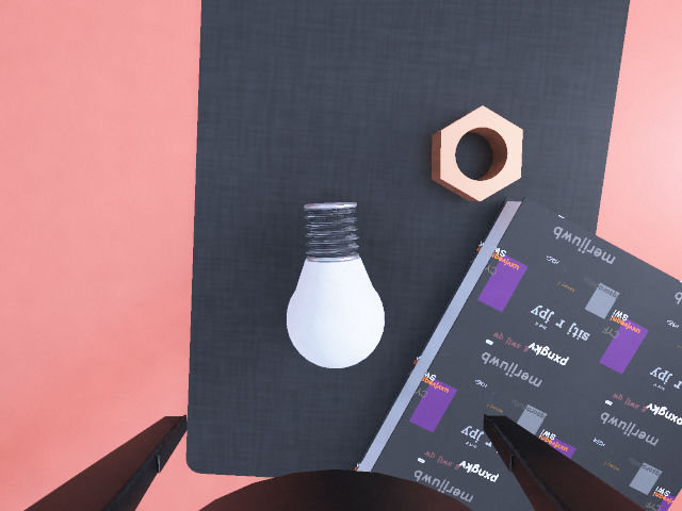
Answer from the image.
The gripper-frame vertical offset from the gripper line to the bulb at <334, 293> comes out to 0.031 m up.
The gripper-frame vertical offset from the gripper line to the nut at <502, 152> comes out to 0.095 m up.
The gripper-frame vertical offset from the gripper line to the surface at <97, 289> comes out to 0.026 m up.
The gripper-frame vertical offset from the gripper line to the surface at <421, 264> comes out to 0.038 m up.
